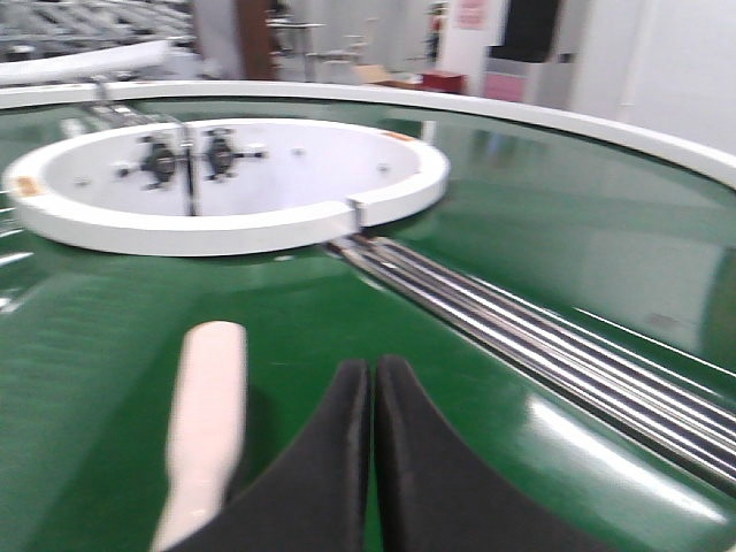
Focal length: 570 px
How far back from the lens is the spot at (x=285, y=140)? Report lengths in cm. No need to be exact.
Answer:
114
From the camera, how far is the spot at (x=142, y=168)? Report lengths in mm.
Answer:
1011
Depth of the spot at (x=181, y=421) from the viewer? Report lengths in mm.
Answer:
314
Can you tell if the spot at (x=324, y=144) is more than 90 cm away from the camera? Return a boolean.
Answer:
true
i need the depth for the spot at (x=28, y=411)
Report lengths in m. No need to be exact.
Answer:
0.40
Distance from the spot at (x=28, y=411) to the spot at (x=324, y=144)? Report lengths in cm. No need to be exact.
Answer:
82
